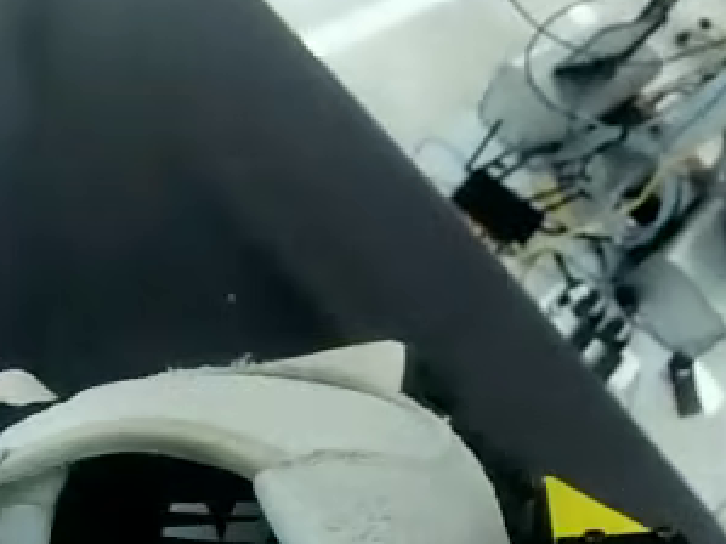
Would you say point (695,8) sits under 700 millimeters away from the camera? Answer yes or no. No.
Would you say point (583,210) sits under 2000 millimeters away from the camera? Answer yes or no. Yes.
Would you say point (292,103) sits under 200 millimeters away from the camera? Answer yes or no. No.
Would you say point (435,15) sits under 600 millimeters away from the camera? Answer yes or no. No.
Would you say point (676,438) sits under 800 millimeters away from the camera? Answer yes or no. No.
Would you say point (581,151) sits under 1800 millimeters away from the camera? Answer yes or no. Yes.
